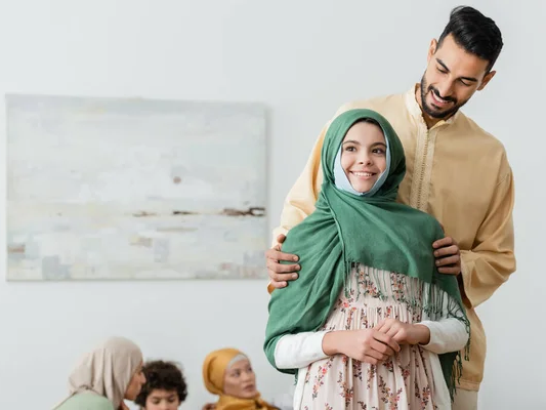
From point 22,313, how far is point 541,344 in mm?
2724

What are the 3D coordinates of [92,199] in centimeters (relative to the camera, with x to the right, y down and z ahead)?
(-91, -3, 419)

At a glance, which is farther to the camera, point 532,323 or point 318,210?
point 532,323

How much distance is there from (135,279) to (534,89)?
2339 mm

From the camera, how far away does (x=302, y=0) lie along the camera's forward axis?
4351 millimetres

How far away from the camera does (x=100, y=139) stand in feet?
13.8

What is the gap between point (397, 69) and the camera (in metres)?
4.39

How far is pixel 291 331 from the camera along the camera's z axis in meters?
1.84

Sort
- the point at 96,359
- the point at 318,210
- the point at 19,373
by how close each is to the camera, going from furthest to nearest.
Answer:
the point at 19,373 → the point at 96,359 → the point at 318,210

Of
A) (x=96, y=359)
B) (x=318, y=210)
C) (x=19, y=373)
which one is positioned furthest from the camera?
(x=19, y=373)

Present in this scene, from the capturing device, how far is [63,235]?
4.17 metres

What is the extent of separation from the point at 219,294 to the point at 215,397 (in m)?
0.52

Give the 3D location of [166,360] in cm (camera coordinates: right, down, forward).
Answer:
(-53, 78, 417)

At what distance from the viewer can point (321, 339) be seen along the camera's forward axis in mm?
1756

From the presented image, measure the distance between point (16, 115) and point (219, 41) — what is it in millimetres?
1084

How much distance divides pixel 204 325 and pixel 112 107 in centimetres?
120

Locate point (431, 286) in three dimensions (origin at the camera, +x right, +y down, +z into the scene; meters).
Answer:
(0.35, 0.18, 1.85)

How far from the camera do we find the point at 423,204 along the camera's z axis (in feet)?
6.81

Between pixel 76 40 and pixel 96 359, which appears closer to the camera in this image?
pixel 96 359

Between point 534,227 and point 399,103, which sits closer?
point 399,103

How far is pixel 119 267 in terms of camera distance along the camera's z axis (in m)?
4.19

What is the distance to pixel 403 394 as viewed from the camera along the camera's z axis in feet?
5.68

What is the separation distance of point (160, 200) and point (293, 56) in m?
1.02
